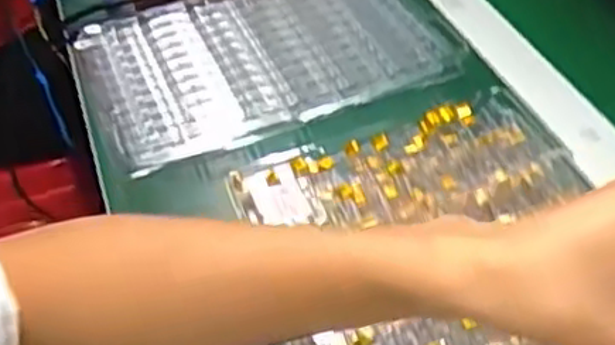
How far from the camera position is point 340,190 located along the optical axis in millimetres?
533

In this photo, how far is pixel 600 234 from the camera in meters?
0.314

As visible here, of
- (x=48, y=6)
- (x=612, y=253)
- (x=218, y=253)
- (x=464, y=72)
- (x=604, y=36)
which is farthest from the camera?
(x=604, y=36)

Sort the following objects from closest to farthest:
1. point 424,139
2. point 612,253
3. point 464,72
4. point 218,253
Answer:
point 612,253, point 218,253, point 424,139, point 464,72

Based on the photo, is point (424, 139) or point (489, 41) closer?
point (424, 139)

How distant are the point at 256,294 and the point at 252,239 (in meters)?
0.026

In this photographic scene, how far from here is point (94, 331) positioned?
1.338 ft

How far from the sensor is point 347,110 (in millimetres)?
641

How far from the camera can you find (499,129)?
1.867 feet

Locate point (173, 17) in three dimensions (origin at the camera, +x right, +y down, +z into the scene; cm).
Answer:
(-11.2, -12.9, 76.2)

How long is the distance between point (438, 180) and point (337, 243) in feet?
0.606

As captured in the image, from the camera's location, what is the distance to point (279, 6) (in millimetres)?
766

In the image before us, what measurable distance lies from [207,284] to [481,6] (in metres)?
0.478

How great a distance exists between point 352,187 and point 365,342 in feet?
0.388

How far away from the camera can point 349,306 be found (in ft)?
1.230

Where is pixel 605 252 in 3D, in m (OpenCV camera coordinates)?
(0.109, 0.029, 0.310)

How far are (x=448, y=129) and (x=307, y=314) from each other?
22.6 cm

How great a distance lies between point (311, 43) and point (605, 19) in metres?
0.394

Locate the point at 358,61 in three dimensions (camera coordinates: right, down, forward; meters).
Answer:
(0.040, -0.085, 0.686)

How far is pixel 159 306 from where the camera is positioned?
397 mm

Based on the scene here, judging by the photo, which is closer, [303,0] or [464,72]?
[464,72]

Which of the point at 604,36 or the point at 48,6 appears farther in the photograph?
the point at 604,36

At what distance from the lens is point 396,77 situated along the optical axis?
65.0 centimetres
